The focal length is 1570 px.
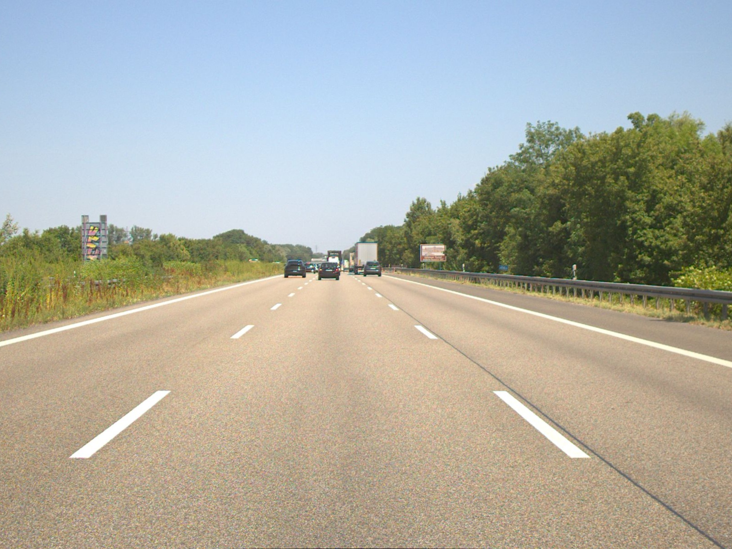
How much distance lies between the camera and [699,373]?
71.1 feet

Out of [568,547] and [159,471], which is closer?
[568,547]

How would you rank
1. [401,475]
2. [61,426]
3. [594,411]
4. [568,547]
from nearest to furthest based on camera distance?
[568,547]
[401,475]
[61,426]
[594,411]

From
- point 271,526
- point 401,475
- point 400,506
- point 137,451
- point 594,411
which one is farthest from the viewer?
point 594,411

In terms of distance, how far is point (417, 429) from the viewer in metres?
14.3

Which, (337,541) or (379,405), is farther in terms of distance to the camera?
(379,405)

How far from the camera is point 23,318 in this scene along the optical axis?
33.5 meters

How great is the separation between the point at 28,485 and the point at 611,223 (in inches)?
2431

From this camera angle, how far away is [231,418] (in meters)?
15.1

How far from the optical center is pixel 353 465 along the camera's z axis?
464 inches

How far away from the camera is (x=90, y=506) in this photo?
9695 mm

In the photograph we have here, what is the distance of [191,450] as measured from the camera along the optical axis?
12.5 metres

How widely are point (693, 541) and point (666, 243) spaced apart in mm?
57907

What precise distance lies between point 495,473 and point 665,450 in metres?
2.07

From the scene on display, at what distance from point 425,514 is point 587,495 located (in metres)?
1.33

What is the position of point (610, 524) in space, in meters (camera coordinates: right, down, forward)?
(1.42, 1.45, 9.16)

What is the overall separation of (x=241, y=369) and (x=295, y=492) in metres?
11.1

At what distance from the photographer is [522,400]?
17289mm

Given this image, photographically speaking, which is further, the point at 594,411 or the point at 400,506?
the point at 594,411

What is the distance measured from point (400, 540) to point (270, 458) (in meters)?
3.57

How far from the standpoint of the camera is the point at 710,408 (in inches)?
650

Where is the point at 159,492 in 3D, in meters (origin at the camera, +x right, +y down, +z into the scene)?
(-1.35, 1.43, 10.29)

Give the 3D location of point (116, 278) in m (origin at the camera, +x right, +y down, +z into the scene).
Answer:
(-8.31, 0.13, 52.25)
